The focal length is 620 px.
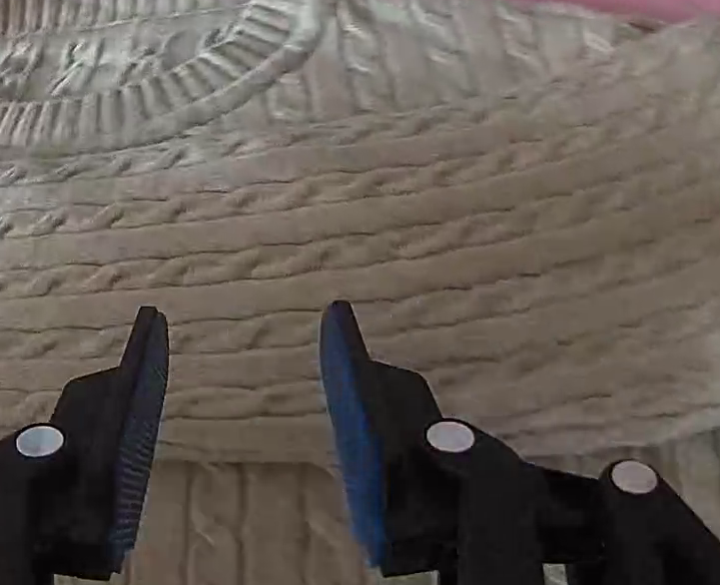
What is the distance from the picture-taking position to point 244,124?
0.202 m

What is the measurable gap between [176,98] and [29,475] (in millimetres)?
170

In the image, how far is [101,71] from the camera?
8.59 inches

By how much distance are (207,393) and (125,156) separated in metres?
0.090

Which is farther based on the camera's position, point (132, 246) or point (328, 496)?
point (132, 246)

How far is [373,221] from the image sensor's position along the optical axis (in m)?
0.182

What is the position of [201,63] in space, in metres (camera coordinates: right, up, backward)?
(-0.058, 0.085, -0.214)

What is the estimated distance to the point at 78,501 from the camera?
0.072m

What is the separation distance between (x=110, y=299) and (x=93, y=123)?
7.4cm

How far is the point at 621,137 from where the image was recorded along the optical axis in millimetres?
185

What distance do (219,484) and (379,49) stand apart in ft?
0.510

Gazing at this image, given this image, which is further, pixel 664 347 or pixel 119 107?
pixel 119 107

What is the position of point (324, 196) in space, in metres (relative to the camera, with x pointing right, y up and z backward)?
(-0.011, 0.029, -0.187)

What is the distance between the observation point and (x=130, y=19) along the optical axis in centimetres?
22.7

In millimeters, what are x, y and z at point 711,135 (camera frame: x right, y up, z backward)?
(120, 44, -178)

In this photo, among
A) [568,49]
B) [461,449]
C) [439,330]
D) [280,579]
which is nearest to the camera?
[461,449]

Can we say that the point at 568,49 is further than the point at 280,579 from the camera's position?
Yes

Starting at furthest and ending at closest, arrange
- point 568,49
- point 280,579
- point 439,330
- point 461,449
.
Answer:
1. point 568,49
2. point 439,330
3. point 280,579
4. point 461,449

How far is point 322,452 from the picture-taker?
157 millimetres

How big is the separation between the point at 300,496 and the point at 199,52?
166 mm

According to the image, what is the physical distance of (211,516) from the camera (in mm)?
150

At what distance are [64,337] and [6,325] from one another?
0.022 meters

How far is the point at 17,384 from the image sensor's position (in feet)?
0.535
